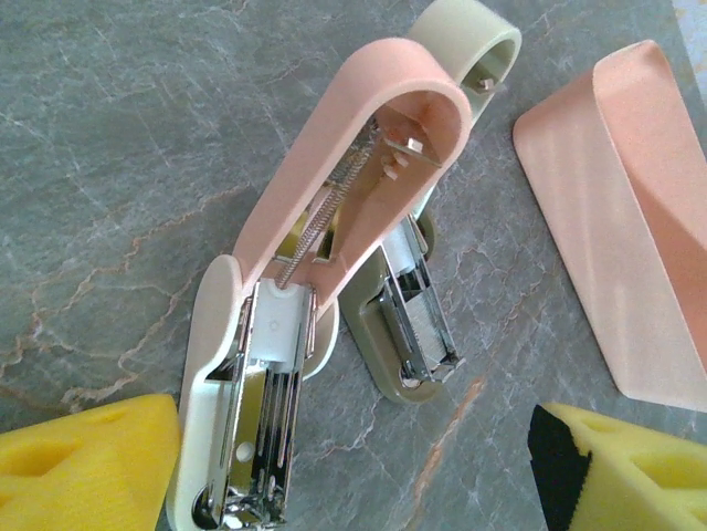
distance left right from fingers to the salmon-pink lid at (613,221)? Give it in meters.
Right by 0.117 m.
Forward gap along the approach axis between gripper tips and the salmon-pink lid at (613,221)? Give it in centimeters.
11.6 cm.
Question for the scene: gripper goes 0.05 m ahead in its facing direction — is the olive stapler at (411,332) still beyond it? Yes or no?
No.
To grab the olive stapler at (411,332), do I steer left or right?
Right.
